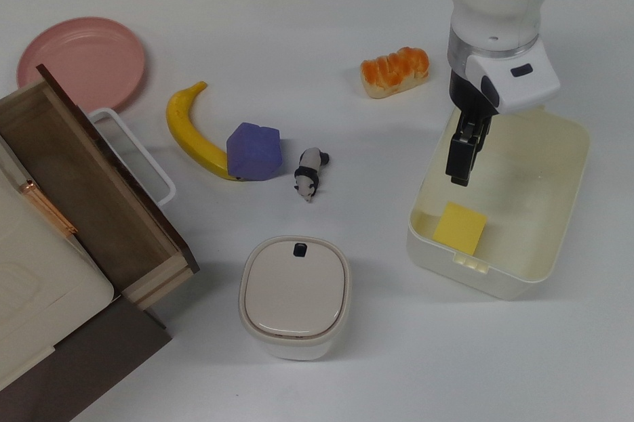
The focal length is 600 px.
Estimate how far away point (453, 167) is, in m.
0.708
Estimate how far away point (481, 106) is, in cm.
65.8
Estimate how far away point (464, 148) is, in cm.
67.4
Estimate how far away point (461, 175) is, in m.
0.705
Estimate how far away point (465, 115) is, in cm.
67.8
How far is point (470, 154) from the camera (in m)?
0.676
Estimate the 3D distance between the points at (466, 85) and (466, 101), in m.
0.023
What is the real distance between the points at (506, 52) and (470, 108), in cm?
9.5
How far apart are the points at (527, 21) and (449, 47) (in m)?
0.091
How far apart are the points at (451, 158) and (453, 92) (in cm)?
7.6
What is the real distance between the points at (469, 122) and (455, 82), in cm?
5.2
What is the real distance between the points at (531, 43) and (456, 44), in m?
0.073
